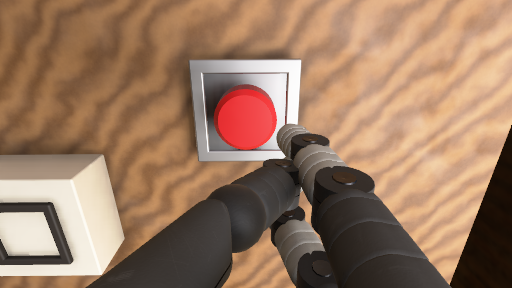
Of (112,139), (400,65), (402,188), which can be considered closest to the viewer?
(400,65)

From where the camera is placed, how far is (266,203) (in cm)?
7.8

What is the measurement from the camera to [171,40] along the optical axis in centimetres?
22.7

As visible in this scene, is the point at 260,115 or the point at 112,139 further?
the point at 112,139

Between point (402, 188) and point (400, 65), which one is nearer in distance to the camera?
point (400, 65)

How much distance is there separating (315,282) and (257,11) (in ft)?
0.668

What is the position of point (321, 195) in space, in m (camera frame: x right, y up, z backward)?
(0.019, -0.015, -0.078)

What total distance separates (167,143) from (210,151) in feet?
0.160

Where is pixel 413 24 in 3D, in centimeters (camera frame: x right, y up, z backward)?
(13.3, 10.1, -22.3)

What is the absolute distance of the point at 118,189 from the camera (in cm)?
28.4

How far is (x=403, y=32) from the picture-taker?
22.5 cm

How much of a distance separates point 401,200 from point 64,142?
358 mm

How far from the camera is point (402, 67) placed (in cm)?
23.7

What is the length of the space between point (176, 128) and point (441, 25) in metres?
0.252

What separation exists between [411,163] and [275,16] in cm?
20.0

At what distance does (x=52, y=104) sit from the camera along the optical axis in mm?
248

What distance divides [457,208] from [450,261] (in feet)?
0.265

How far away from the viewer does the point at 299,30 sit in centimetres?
22.4

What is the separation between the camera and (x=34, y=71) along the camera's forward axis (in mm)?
236

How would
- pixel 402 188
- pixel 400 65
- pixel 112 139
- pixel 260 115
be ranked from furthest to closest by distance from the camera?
pixel 402 188, pixel 112 139, pixel 400 65, pixel 260 115

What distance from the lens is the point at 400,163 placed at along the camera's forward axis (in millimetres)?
274

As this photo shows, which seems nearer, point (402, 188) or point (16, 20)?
point (16, 20)

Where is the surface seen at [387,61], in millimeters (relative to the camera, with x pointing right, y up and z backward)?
(117, 73, -235)
